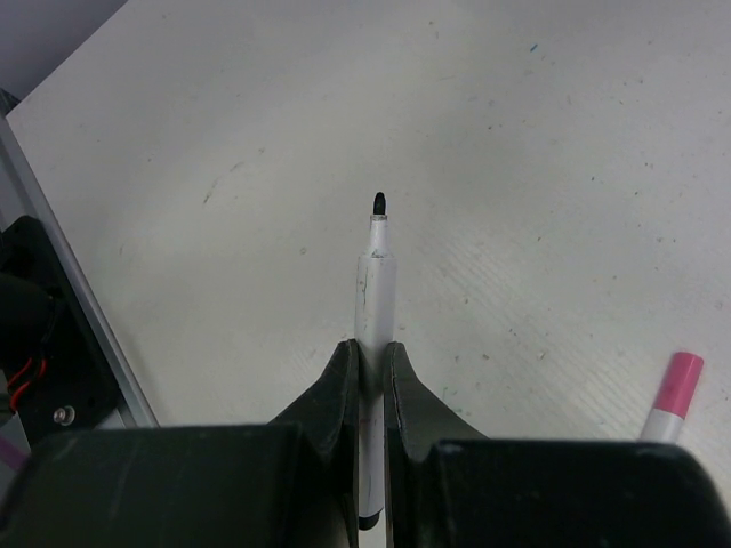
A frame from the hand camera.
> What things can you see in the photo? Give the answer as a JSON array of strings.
["white marker with a black tip", "white marker with a pink cap", "dark gripper fingers", "white speckled surface", "red wire", "screw"]
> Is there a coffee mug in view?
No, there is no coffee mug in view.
> Taking the white pen at column 375, row 285 as the closer one, how much farther is the pink-capped pen at column 674, row 394?
7.9 centimetres
> From where this photo was taken, how far away is point column 163, row 53?
40.1 centimetres
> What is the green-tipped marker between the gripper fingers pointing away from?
Its tip is black, not green; it points away from the gripper.
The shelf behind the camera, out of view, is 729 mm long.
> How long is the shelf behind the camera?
The shelf behind the camera is 729 mm long.
